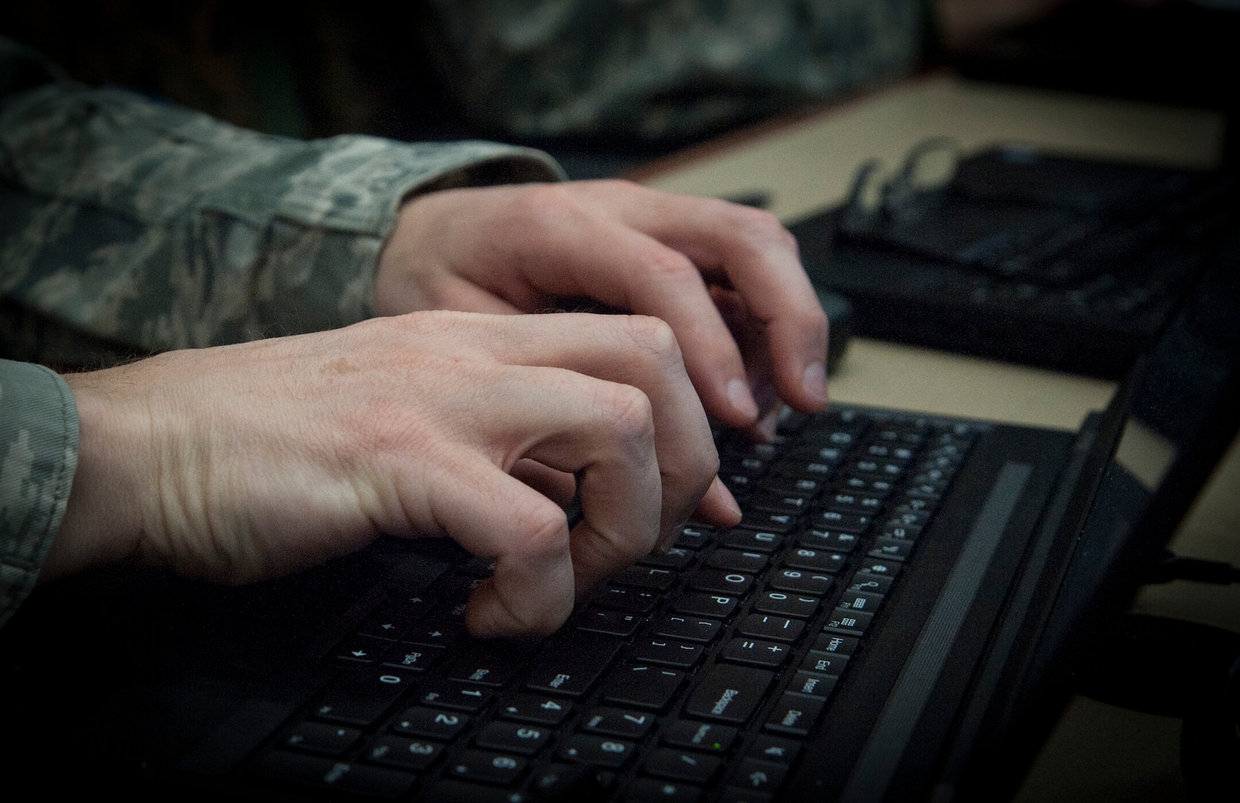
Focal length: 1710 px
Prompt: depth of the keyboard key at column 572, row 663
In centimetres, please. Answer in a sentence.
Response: Along the camera's viewing axis, the keyboard key at column 572, row 663 is 42.9 cm out.

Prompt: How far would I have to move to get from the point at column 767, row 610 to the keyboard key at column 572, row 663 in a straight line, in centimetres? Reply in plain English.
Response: Straight-line distance, the point at column 767, row 610 to the keyboard key at column 572, row 663: 5.6 cm.

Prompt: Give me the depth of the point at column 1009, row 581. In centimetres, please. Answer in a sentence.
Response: The point at column 1009, row 581 has a depth from the camera of 46.5 cm.

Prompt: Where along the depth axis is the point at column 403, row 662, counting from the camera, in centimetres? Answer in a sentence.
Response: The depth of the point at column 403, row 662 is 43.0 cm.

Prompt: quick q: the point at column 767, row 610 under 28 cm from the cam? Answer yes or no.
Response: no

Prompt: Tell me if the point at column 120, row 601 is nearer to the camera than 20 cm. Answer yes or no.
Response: no

